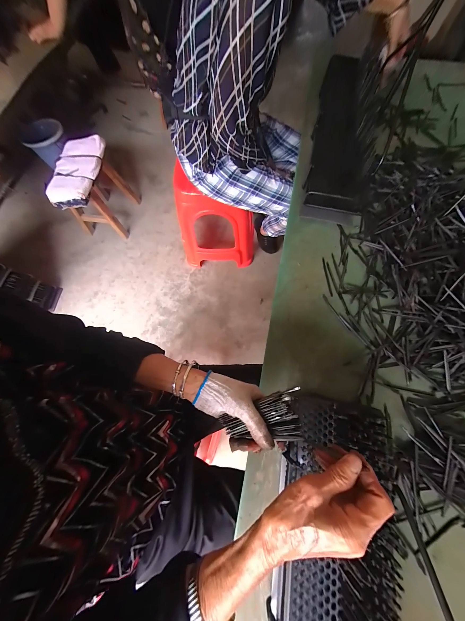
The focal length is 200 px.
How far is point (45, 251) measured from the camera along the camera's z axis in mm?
1305

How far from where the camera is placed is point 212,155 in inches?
26.14

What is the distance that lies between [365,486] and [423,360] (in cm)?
37.7

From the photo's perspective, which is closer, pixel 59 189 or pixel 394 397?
pixel 394 397

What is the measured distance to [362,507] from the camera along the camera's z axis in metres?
0.20

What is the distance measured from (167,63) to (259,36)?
103.2 cm

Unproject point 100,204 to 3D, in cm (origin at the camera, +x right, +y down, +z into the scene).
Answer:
(-74.4, -59.8, 113.9)

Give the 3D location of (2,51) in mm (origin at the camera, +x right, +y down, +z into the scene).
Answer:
(-1206, -1353, 1057)

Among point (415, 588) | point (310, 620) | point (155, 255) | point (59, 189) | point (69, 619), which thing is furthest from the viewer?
point (155, 255)

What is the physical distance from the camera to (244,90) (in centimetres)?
48.5

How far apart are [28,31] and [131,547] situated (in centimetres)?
235.8

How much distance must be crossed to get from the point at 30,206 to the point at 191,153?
1.55 meters

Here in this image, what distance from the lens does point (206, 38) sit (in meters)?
0.46

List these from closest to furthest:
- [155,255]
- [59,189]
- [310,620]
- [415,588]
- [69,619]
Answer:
[69,619] < [310,620] < [415,588] < [59,189] < [155,255]

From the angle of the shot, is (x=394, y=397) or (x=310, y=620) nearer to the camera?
(x=310, y=620)

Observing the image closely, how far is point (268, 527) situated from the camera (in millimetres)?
211

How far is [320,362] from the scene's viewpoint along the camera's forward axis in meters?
0.44

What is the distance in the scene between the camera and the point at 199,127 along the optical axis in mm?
616

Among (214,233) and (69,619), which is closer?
(69,619)

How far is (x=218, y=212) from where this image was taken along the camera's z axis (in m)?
0.88

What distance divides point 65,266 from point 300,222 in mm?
1413

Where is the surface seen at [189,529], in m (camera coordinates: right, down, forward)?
(-0.085, 0.432, 0.399)

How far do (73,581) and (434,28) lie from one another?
2988 mm
